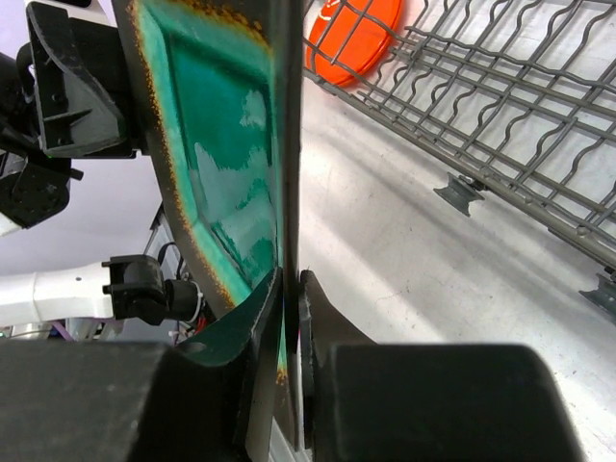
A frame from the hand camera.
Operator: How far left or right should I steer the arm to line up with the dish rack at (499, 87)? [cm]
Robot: Around 16.9 centimetres right.
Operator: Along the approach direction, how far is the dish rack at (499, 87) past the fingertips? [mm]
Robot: Around 222 millimetres forward.
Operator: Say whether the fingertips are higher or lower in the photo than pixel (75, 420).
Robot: The fingertips are higher in the photo.
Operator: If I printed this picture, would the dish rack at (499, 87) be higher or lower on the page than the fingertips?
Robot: In the picture, the dish rack at (499, 87) appears higher than the fingertips.
